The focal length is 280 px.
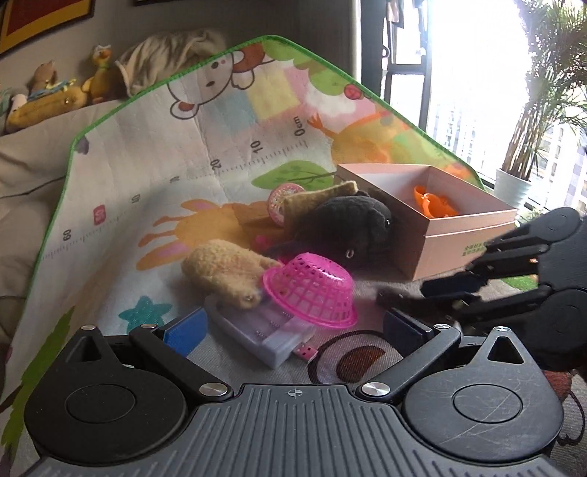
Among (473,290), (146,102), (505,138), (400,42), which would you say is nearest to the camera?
(473,290)

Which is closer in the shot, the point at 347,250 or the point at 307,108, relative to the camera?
the point at 347,250

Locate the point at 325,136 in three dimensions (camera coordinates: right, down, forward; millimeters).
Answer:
(69, -224, 575)

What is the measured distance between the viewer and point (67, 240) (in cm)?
47.4

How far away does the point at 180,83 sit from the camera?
0.54 m

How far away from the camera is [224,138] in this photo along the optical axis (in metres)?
0.58

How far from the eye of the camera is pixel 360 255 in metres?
0.25

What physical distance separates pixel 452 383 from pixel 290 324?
141 mm

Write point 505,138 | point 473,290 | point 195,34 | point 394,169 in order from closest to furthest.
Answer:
point 473,290 < point 394,169 < point 195,34 < point 505,138

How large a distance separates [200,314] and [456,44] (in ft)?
10.32

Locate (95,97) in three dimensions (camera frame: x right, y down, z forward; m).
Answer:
(-0.882, -0.632, 0.873)

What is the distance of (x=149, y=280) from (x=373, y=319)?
0.666ft

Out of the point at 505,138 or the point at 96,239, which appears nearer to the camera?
the point at 96,239

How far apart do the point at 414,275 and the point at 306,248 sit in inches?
4.40

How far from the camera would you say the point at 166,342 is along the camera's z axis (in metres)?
0.09

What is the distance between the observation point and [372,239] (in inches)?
9.56

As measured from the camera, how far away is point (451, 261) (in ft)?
0.88

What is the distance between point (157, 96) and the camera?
1.755 ft

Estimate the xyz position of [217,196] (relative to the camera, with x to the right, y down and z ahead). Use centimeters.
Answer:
(-12.2, -6.7, 42.7)

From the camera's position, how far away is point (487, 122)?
1948 millimetres

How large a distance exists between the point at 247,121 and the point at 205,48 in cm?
56.1

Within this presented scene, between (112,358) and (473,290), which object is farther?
(473,290)

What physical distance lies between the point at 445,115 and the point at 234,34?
2.35 m
